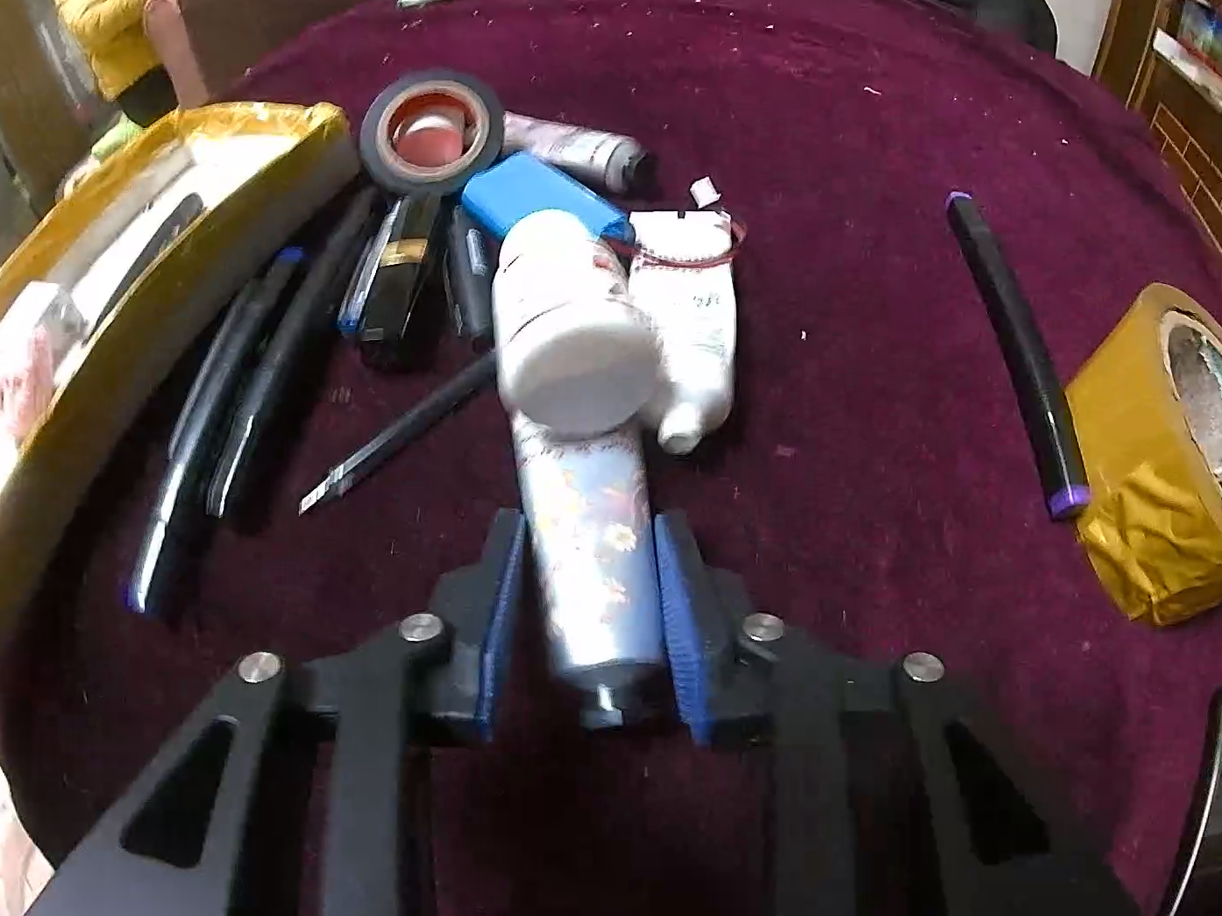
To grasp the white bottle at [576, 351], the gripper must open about 35 mm.
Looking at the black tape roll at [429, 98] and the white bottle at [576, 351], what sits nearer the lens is the white bottle.
